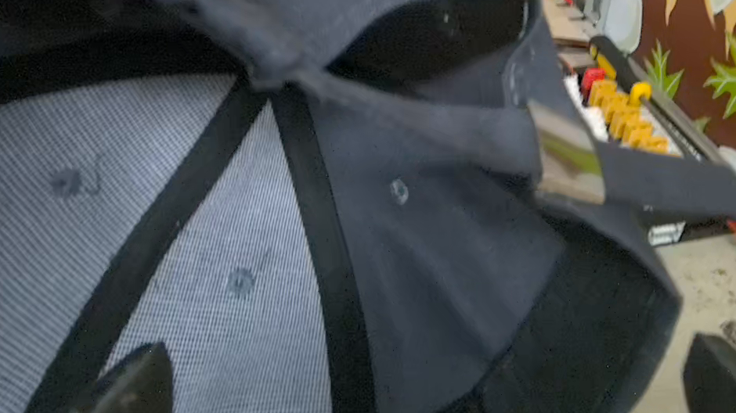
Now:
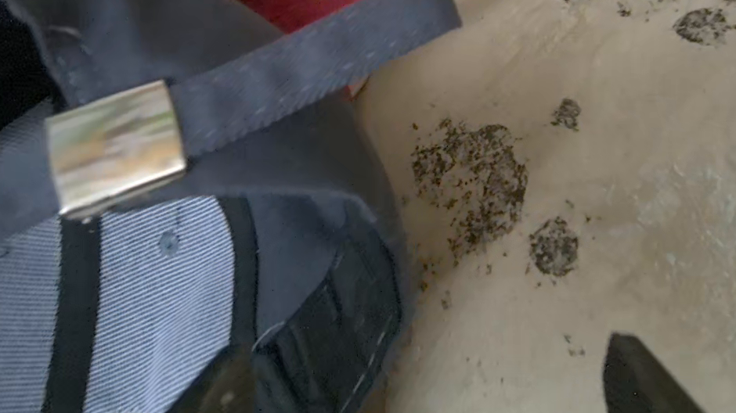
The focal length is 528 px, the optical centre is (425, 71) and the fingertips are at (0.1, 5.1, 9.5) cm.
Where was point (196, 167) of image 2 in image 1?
[596, 206]
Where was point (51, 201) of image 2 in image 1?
[536, 163]
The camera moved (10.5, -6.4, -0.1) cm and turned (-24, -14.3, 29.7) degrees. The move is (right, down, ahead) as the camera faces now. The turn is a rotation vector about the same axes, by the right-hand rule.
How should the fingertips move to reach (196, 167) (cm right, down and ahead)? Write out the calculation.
Match in image 1: (596, 206)
Lens distortion: small
With the camera's turn undone = (596, 206) rotated by (24, 14.3, -29.7) degrees = (751, -164)
Parallax in x = 751 - 196 = 555 px
Pixels from centre = 751 - 425 = 326 px
Depth = (focal length * move right - pixels from centre * move ahead) / parallax = (528 * 10.5 - 326 * (-0.1)) / 555 = (5544 - (-32.6)) / 555 = 5576.6 / 555 = 10.0 cm
Right of the camera = (x - centre x) * depth / focal length = (196 - 425) * 10.0 / 528 = -4.3 cm
Down from the camera = (y - centre y) * depth / focal length = (167 - 71) * 10.0 / 528 = 1.8 cm
From the fingertips = (right, down, depth) - fingertips = (-4.3, 1.8, 10.0) - (0.1, 5.1, 9.5) = (-4.4, -3.3, 0.5) cm
Is that point where the fingertips would close? no
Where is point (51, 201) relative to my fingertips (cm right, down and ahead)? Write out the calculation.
Match in image 1: (536, 163)
Lens distortion: small
With the camera's turn undone = (536, 163) rotated by (24, 14.3, -29.7) degrees = (663, -170)
Parallax in x = 663 - 51 = 612 px
Pixels from centre = 663 - 425 = 238 px
Depth = (focal length * move right - pixels from centre * move ahead) / parallax = (528 * 10.5 - 238 * (-0.1)) / 612 = (5544 - (-23.8)) / 612 = 5567.8 / 612 = 9.1 cm
Right of the camera ≈ -6.5 cm
Down from the camera ≈ 2.1 cm
From the fingertips = (right, down, depth) - fingertips = (-6.5, 2.1, 9.1) - (0.1, 5.1, 9.5) = (-6.6, -3.0, -0.4) cm
Is that point where the fingertips would close? no
